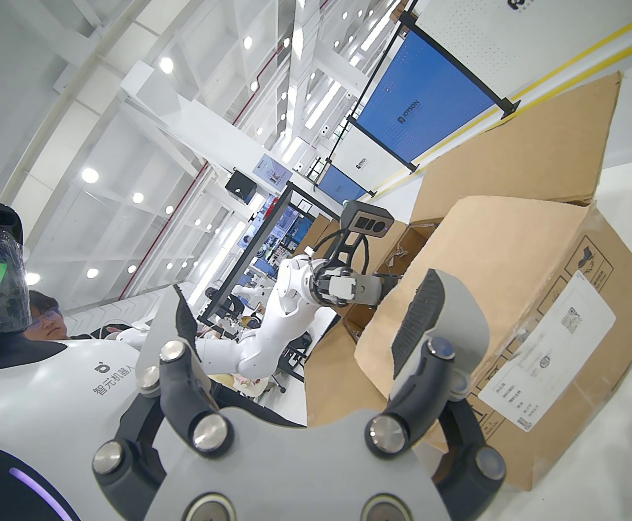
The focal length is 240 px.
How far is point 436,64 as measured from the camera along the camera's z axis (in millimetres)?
1836

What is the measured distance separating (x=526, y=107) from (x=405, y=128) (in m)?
1.254

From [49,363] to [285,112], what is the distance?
732.8 centimetres

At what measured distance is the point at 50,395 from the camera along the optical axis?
0.277 m

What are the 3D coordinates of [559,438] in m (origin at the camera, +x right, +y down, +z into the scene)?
(0.245, 0.168, 0.218)

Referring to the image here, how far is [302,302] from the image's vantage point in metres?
0.429

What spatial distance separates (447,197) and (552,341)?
0.818 ft

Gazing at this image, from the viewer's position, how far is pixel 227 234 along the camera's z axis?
20.620 ft

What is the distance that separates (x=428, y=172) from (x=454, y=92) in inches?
89.36

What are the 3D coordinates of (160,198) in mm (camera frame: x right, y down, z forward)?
(-3412, -1526, 5224)

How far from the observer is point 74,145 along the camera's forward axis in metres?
3.022

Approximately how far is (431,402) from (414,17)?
2590 millimetres

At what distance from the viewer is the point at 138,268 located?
5692mm

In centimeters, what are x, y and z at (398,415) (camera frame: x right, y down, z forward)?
(2.3, 4.0, 6.5)

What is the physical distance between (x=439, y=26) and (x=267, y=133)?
538.3cm

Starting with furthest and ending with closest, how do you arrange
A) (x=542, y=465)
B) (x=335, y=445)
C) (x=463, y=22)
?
(x=463, y=22) → (x=542, y=465) → (x=335, y=445)

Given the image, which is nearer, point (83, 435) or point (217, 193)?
point (83, 435)

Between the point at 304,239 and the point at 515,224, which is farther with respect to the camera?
the point at 304,239

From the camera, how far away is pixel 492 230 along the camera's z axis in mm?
229

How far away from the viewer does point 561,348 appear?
190mm

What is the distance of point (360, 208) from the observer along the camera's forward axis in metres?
0.314

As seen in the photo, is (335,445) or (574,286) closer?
(335,445)

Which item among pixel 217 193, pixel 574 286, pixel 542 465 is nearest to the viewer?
pixel 574 286
